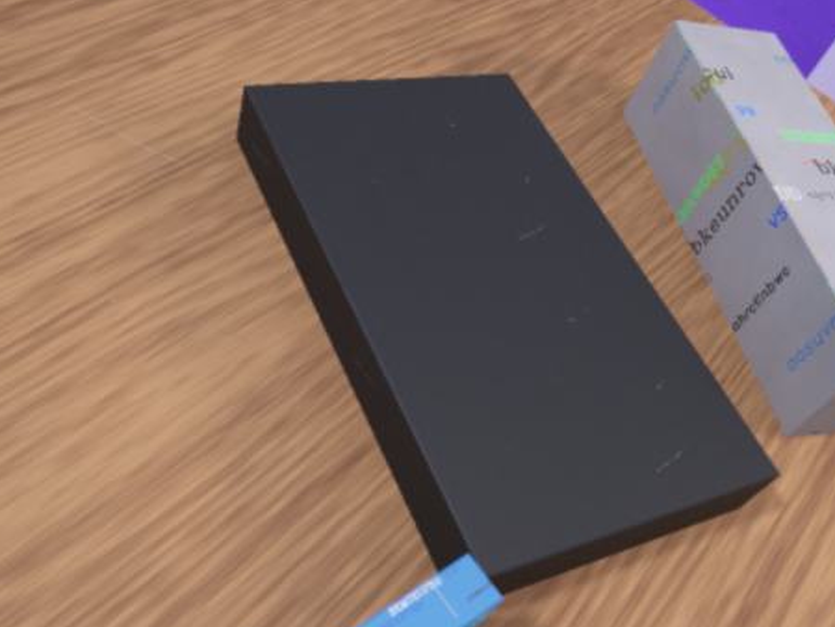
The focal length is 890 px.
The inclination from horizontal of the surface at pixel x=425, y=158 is 0 deg.
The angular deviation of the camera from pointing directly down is 43 deg.
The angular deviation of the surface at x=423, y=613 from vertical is 90 deg.
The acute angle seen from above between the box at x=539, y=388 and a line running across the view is 65 deg.
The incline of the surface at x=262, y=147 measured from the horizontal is 89 deg.
